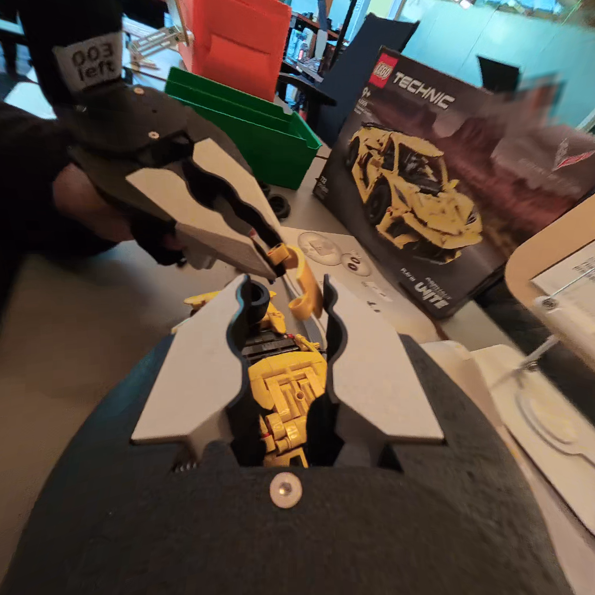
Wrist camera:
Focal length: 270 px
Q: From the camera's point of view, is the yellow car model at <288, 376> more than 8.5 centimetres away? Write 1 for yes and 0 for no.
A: 1
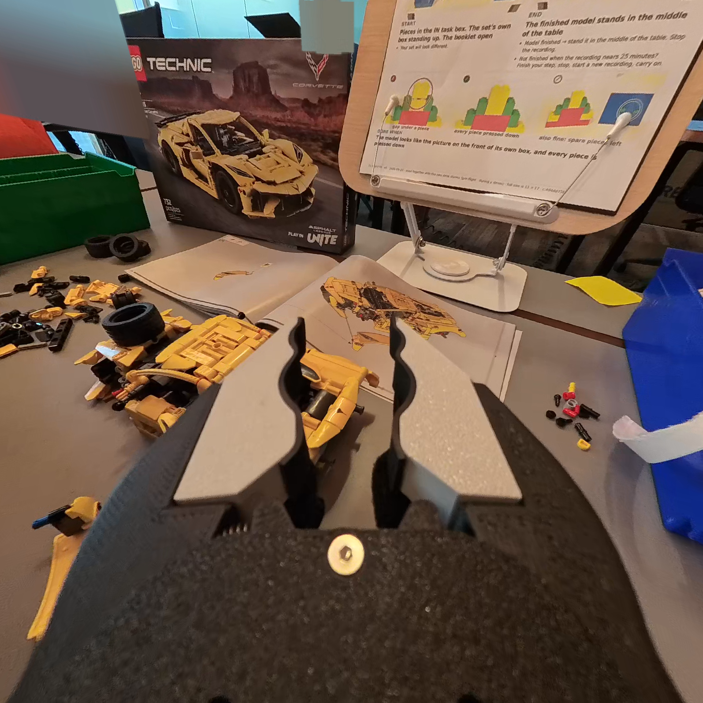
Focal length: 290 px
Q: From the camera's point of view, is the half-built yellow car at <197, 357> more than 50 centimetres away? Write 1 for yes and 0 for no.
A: 0
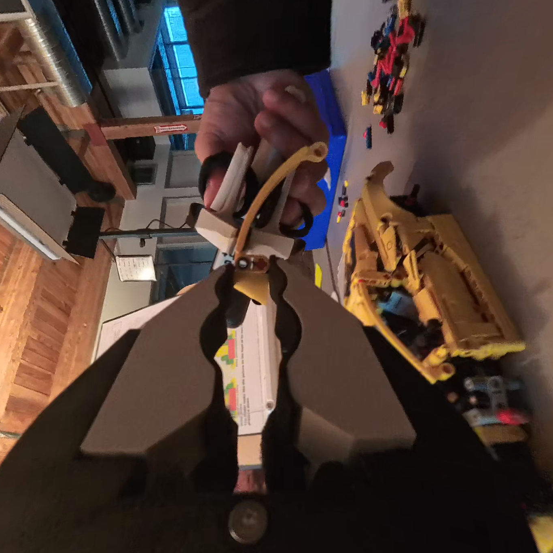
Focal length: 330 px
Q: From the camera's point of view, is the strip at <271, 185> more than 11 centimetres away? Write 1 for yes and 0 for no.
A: 1
